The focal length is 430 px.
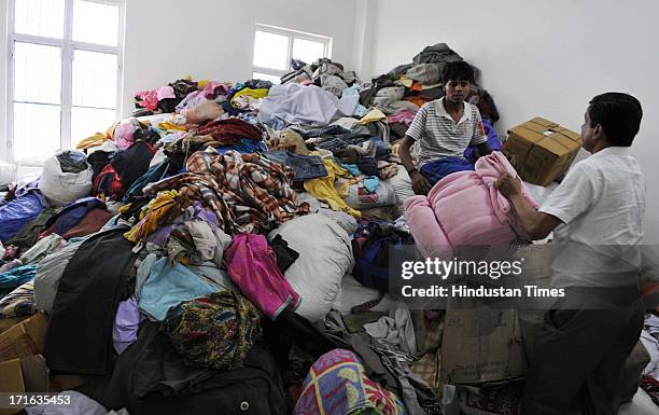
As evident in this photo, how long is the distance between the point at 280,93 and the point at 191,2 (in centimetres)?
192

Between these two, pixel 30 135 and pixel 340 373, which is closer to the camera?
pixel 340 373

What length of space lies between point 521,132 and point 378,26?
3466 millimetres

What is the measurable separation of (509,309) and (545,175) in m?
1.58

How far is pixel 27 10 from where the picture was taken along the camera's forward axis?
186 inches

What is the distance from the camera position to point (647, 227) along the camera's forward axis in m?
2.65

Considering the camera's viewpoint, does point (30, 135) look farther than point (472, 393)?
Yes

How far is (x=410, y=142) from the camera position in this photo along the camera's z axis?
2572mm

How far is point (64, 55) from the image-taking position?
4891 mm

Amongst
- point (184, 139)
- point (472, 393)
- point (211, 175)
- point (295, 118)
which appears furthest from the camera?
point (295, 118)

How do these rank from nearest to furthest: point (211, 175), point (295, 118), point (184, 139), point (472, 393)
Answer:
point (472, 393) → point (211, 175) → point (184, 139) → point (295, 118)

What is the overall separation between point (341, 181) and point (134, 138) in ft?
6.76

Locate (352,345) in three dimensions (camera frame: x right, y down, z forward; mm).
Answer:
(89, 527, 1661)

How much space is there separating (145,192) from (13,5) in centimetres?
416

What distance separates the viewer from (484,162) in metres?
1.75

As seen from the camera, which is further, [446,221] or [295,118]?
[295,118]

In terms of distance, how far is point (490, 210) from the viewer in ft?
5.20

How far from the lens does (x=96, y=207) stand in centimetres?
258

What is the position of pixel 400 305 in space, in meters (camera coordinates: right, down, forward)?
(0.32, 0.45, 1.99)

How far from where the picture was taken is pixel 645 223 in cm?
268

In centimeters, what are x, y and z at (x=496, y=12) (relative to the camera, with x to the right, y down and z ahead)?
(151, -176, 392)

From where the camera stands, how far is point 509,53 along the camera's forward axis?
149 inches

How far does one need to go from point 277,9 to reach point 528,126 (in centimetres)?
383
